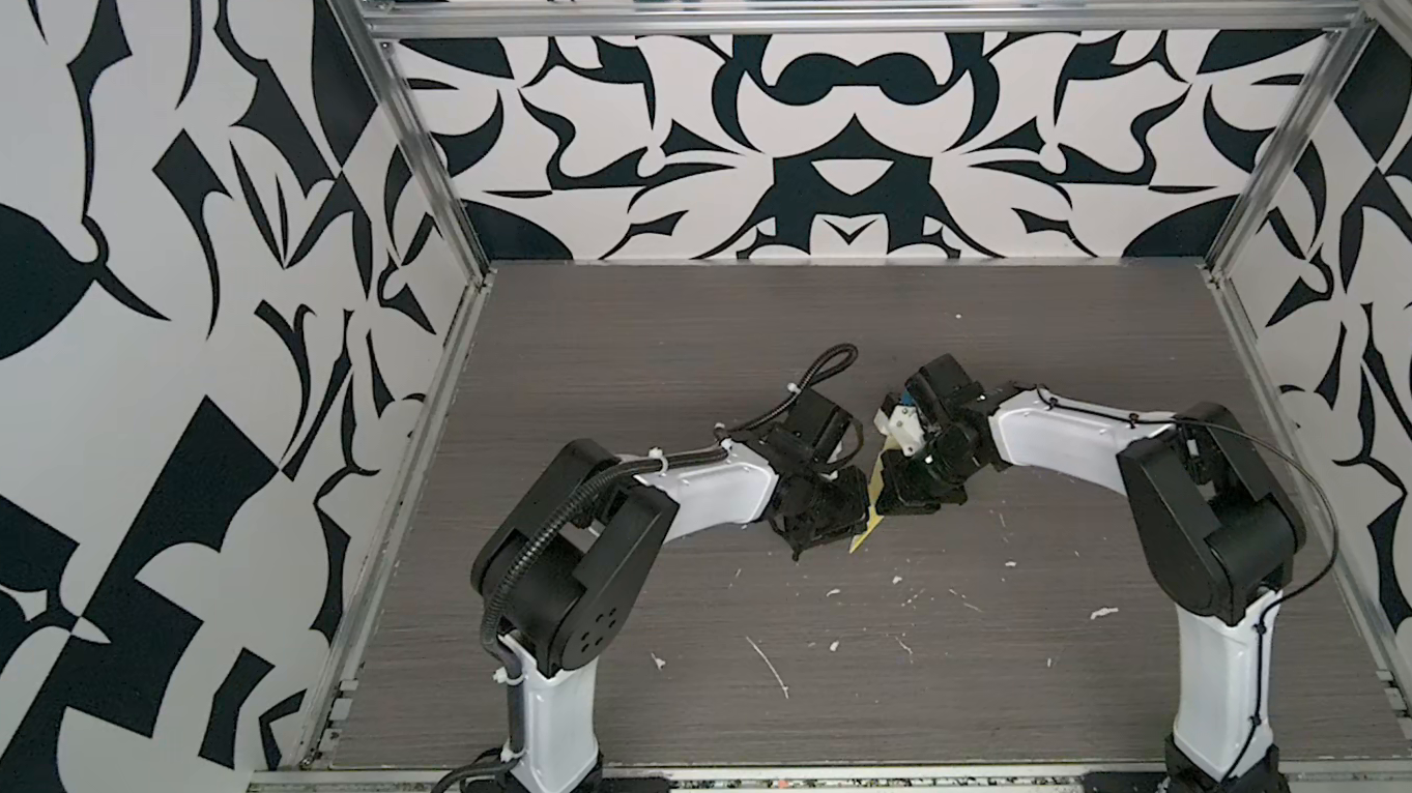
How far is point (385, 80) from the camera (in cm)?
101.1
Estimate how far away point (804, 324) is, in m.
1.279
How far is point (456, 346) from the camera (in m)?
1.206
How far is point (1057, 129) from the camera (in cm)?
111.5
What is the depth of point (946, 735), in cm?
80.8
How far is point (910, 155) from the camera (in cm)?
114.5
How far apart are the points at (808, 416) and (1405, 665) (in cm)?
75.4
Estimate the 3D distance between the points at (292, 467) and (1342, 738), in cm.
115.2
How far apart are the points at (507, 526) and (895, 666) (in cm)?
49.6
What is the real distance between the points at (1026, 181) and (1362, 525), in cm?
63.0
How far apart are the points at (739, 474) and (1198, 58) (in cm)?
83.3
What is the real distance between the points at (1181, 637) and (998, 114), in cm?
73.4
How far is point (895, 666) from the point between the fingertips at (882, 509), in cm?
18.6
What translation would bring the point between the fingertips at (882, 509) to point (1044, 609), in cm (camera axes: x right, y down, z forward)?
17.8, 9.6, -7.9
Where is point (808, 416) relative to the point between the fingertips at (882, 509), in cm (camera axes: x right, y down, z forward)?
-8.9, -13.2, -17.9
